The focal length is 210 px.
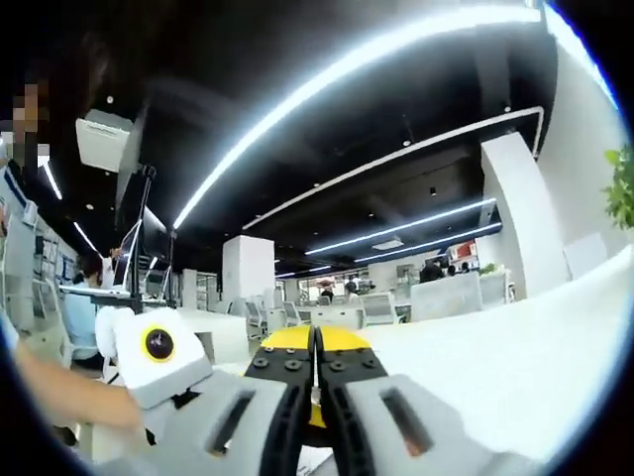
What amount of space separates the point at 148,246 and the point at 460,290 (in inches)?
81.87

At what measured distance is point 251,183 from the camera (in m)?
3.341

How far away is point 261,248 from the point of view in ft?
16.889

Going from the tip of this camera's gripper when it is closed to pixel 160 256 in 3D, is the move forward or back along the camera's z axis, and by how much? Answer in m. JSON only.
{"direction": "forward", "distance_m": 1.168}

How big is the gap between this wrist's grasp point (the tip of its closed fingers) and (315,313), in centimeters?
299.9

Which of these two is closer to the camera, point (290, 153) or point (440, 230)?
point (290, 153)

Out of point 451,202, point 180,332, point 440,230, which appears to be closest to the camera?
point 180,332

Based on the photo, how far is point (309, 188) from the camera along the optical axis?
3.576m

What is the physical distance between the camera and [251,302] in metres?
4.185

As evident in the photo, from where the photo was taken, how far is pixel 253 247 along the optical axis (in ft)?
16.457

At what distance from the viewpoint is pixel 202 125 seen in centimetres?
203.2

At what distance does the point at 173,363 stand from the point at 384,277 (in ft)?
16.272

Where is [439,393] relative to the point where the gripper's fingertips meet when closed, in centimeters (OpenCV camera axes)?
(18.2, 19.2, 8.6)

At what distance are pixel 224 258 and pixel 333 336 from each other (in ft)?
18.301

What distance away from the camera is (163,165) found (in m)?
2.474

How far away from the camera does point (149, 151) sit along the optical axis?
2119 millimetres

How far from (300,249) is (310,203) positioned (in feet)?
5.155

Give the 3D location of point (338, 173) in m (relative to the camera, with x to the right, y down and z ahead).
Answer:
(0.360, -1.022, 3.298)

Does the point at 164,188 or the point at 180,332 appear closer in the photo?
the point at 180,332

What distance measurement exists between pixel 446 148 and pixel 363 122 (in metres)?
1.446

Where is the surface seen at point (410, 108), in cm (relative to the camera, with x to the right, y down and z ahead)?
(118.7, -159.8, 207.9)

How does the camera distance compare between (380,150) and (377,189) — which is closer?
(380,150)

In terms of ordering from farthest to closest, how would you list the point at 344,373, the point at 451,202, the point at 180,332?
the point at 451,202, the point at 180,332, the point at 344,373

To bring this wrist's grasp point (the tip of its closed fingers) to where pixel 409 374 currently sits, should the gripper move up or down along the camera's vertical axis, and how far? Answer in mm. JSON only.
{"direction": "down", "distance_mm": 225}

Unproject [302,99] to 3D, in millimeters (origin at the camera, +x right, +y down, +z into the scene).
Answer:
(-127, -1272, 1657)

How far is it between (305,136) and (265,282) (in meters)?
3.564

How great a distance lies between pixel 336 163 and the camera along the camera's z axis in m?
3.060
